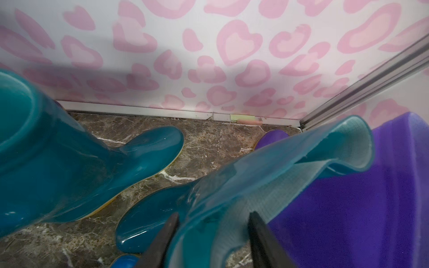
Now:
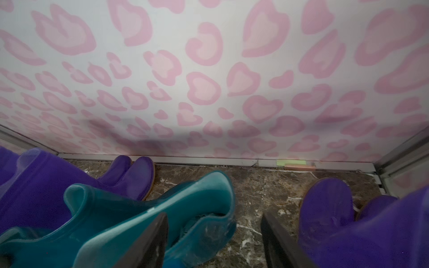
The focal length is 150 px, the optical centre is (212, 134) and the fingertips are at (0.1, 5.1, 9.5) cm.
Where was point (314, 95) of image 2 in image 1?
[293, 38]
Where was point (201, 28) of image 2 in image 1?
out of view
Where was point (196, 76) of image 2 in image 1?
out of view
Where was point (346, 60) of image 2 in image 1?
out of view
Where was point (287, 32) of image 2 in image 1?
out of view
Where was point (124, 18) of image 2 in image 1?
out of view
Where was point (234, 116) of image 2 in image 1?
[203, 49]
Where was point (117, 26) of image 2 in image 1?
out of view
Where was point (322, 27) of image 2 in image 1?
out of view
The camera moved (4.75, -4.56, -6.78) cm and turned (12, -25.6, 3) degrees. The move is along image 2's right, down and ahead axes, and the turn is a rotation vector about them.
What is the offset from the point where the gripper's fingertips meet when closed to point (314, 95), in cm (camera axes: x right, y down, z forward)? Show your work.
In image 1: (293, 38)
Lens distortion: small
Without the rotation = (293, 38) rotated by (-12, 25.6, -3) degrees = (387, 41)
Disparity in x = 387 - 314 = 73 px
Pixels from centre = 387 - 212 = 175 px
Depth = (focal length × move right - pixels from centre × move ahead) / disparity = (150 × 4.75 - 175 × (-6.78)) / 73 = (712.5 - (-1186.5)) / 73 = 1899 / 73 = 26.0 cm
Right of the camera ≈ 17.6 cm
Down from the camera ≈ -6.3 cm
Offset = (right, down, depth) - fingertips = (17.6, -6.3, 26.0) - (0.1, 5.1, 9.5) = (17.5, -11.4, 16.5) cm
Would closing now pinch that exact spot? no
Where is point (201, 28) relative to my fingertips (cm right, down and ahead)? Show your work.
In image 1: out of view, so can't triangulate
Depth by eye ≈ 20.3 cm
Right of the camera ≈ -1.5 cm
Down from the camera ≈ -13.4 cm
Offset = (right, down, depth) - fingertips = (-1.5, -13.4, 20.3) - (0.1, 5.1, 9.5) = (-1.6, -18.5, 10.8) cm
Would closing now pinch that exact spot? no
